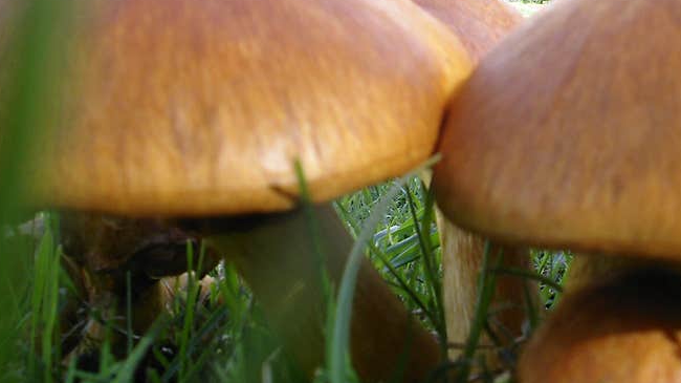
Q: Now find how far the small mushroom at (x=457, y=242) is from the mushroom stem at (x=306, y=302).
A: Close to 66 mm.
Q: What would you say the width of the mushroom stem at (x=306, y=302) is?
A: 23 mm wide.
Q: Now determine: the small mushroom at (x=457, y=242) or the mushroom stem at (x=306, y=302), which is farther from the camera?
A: Looks like the small mushroom.
